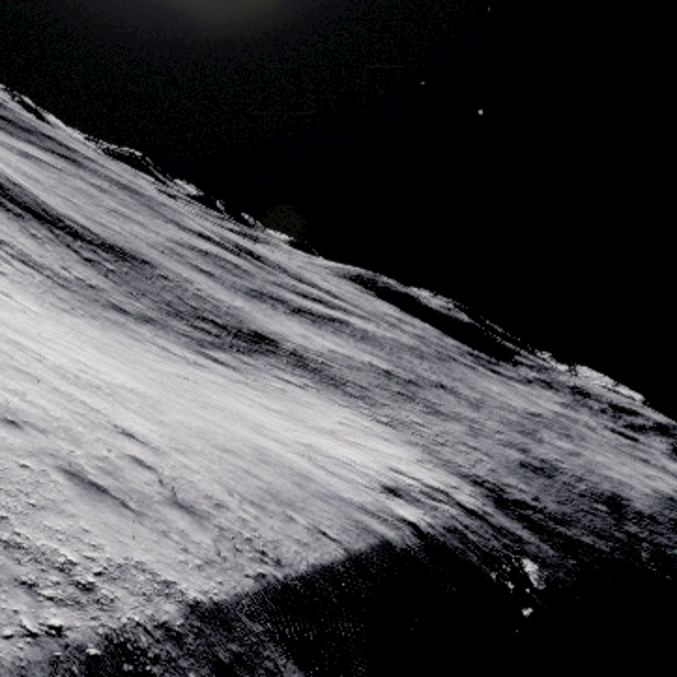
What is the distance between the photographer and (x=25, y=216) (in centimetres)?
4034

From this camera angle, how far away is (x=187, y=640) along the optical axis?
591 cm

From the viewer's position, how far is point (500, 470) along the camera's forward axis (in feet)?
142

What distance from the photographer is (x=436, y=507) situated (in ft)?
79.6

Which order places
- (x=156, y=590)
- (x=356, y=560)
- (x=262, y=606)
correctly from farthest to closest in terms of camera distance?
1. (x=356, y=560)
2. (x=262, y=606)
3. (x=156, y=590)

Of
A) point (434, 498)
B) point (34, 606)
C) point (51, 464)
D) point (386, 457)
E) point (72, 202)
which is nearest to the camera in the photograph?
point (34, 606)

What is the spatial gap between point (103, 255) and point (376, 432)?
24637mm

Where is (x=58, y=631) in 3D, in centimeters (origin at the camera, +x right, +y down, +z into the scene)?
(-219, 229, 457)

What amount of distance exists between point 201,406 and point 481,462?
28.1m

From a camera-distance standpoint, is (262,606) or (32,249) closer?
(262,606)

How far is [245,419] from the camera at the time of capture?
21.5m

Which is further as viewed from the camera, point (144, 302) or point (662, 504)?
point (662, 504)

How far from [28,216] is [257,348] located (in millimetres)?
18533

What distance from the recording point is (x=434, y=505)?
24414mm

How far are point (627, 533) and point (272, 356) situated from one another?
29253mm

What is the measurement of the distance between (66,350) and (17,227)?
25.9 metres

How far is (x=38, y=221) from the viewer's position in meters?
41.3

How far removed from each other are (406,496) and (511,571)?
4.48 metres

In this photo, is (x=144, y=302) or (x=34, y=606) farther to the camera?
(x=144, y=302)

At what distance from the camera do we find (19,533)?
5.43m

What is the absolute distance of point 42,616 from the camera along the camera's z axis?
460 cm

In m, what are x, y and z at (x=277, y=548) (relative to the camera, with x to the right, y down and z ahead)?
(-1.03, 3.50, 9.89)

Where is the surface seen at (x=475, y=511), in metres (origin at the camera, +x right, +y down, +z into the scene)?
(6.67, 8.50, 29.72)
